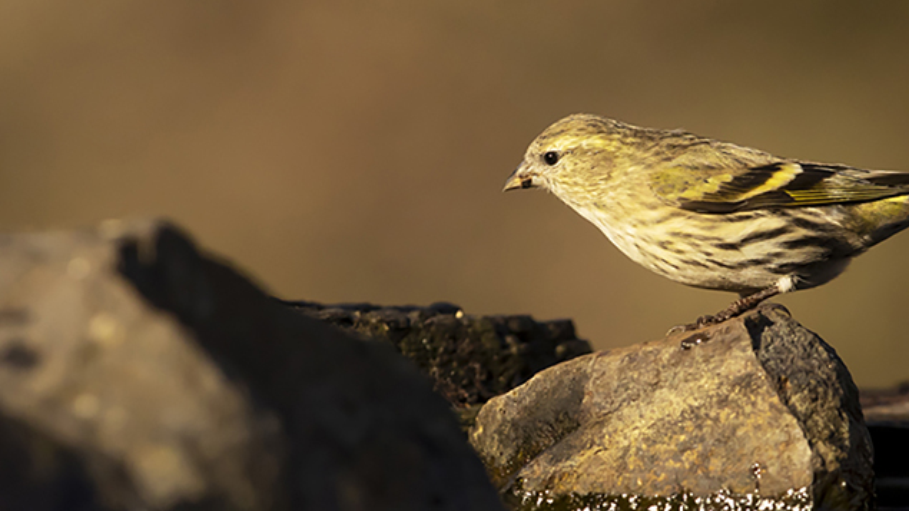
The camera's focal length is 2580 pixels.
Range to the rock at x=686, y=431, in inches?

It's 23.0 inches away.

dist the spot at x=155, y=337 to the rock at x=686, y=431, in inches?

Somewhere around 5.8 inches.

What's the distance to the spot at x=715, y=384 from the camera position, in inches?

Looks like 23.3 inches.

